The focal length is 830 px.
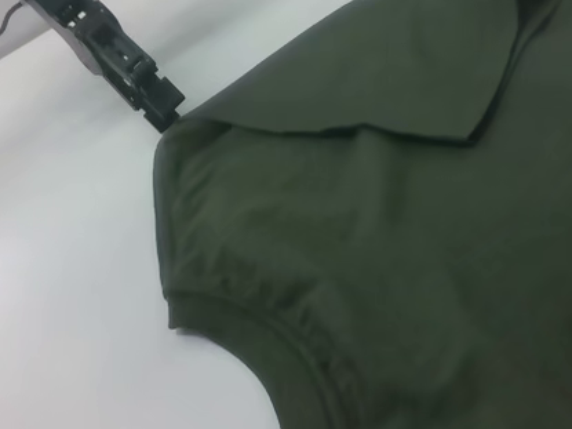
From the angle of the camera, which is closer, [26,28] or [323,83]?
[323,83]

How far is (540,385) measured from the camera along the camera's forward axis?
0.316 m

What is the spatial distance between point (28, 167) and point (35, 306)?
0.178 m

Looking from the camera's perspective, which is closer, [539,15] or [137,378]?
[137,378]

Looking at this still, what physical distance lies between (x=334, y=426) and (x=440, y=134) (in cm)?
17.7

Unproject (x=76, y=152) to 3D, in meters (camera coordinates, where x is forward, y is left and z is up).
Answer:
(0.631, 0.160, 0.047)

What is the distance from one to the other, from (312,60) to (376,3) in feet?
0.181

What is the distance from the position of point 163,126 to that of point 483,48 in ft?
0.730

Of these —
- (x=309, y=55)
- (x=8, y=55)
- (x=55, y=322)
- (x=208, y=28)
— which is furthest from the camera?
(x=8, y=55)

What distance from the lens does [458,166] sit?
0.425 m

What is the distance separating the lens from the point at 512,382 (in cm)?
32.1

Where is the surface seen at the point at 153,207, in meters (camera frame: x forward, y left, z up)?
(0.535, 0.085, 0.004)

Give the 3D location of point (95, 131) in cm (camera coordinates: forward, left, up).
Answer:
(64.4, 14.8, 6.4)

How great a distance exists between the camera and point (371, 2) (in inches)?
21.51

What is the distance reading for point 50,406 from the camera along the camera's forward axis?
0.429 metres

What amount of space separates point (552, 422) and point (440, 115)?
201mm

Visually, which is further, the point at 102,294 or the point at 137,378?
the point at 102,294

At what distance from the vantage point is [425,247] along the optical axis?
390 mm

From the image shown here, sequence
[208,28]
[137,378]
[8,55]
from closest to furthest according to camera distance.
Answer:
[137,378] < [208,28] < [8,55]

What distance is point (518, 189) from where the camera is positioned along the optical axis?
396 mm

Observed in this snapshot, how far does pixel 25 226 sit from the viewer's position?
57.9cm

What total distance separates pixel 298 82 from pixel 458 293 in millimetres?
228

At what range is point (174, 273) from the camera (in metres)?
0.455
